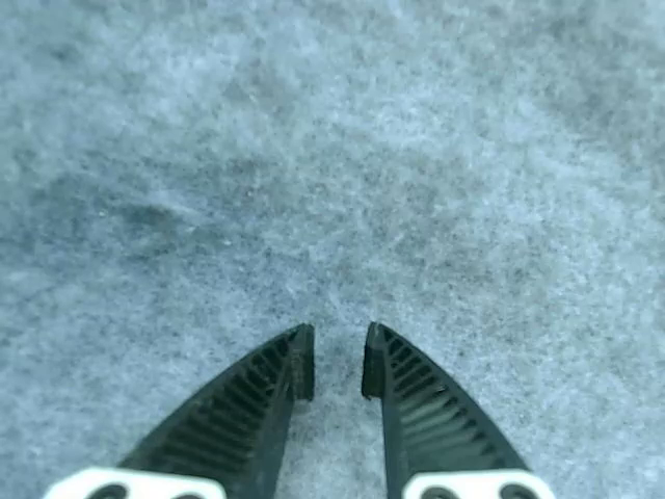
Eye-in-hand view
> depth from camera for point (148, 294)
116 millimeters.
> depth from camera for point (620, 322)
140 millimeters.
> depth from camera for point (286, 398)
99 millimeters.
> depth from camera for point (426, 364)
103 millimeters.
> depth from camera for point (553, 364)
136 millimeters.
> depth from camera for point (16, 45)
111 millimeters.
